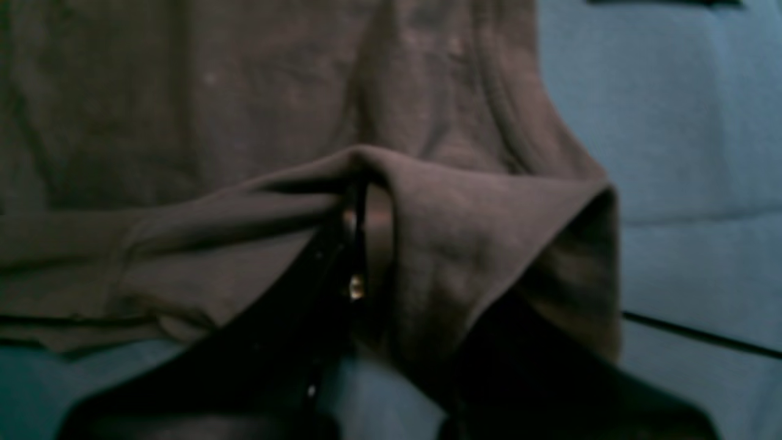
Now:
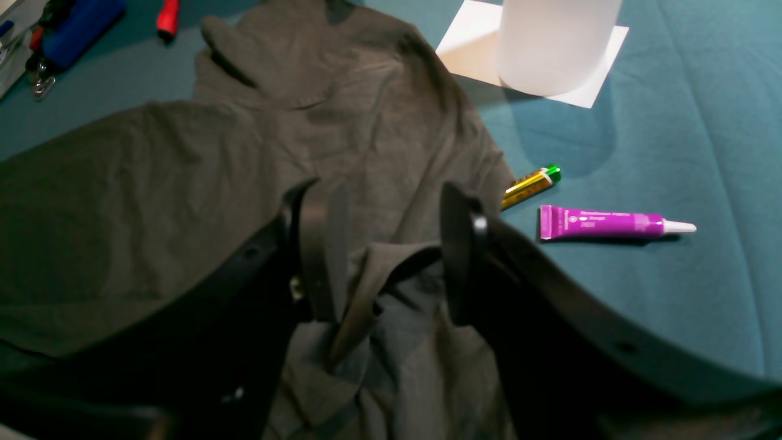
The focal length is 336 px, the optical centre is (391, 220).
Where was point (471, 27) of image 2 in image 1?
out of view
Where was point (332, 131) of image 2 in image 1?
out of view
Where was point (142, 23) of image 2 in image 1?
out of view
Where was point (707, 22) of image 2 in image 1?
out of view
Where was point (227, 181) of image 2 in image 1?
out of view
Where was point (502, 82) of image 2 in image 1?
out of view
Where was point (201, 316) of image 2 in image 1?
on the gripper
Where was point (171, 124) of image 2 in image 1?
out of view
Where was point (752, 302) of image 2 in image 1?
out of view
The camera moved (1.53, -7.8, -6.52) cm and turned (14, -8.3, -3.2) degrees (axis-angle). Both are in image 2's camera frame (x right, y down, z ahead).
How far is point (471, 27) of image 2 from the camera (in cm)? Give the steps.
In image 1: out of view, so can't triangulate
Depth by eye ≈ 30.8 cm
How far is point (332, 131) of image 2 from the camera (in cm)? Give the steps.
In image 1: out of view, so can't triangulate
Depth by eye ≈ 30.6 cm
